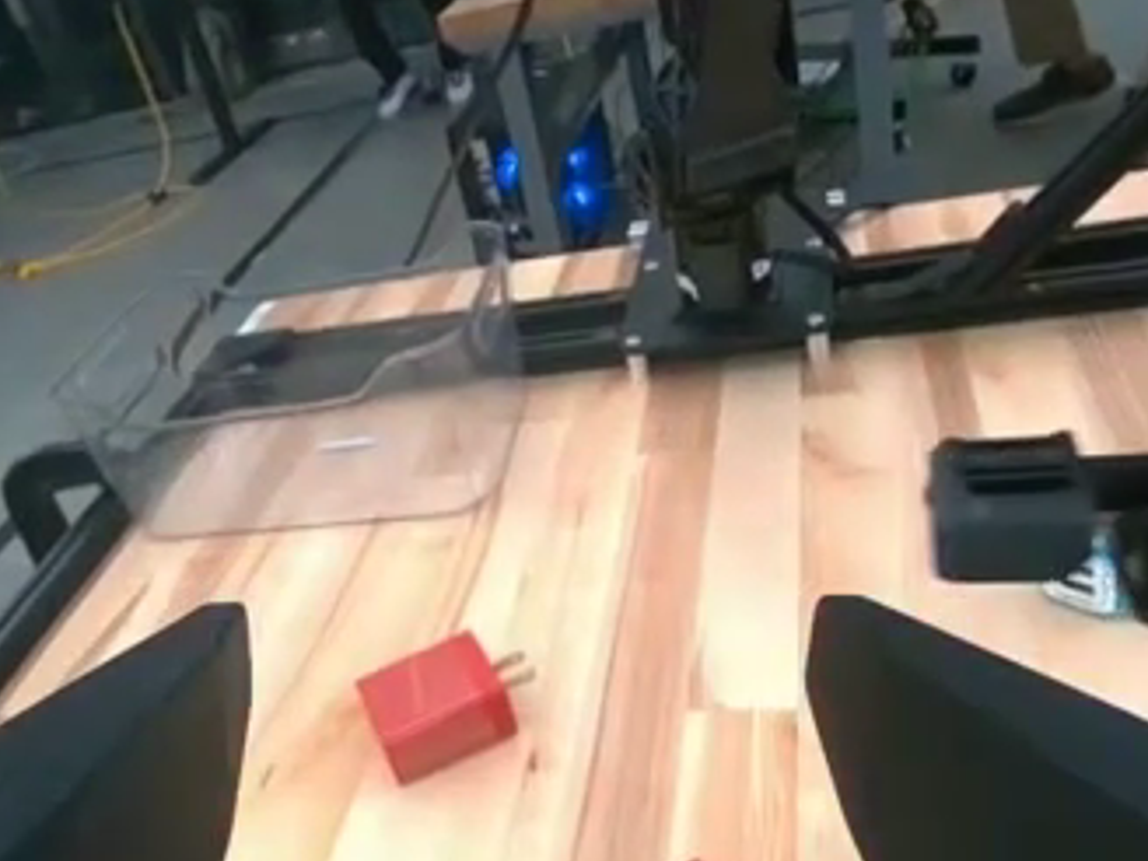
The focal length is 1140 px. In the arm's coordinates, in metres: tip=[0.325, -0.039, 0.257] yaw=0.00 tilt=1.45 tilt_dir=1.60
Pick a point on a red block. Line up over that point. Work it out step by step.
Red block: pixel (439, 701)
Going straight down, the gripper lands: below the picture
Offset right in the picture ≈ -0.068 m
Offset up in the picture ≈ 0.281 m
Picture right, in the arm's axes = (cos(yaw), sin(yaw)) = (cos(0.00), sin(0.00)) = (1.000, 0.000)
Picture up, in the arm's axes = (-sin(yaw), cos(yaw)) = (0.000, 1.000)
Move = offset right · picture right + offset up · picture up = -0.068 · (1.000, 0.000) + 0.281 · (0.000, 1.000) = (-0.068, 0.281) m
Goal = tip + move = (0.325, -0.039) + (-0.068, 0.281) = (0.257, 0.242) m
Distance to move = √((-0.068)² + 0.281²) = 0.289 m
Lined up before the move (within 0.02 m)? 0.289 ≥ 0.02, so no
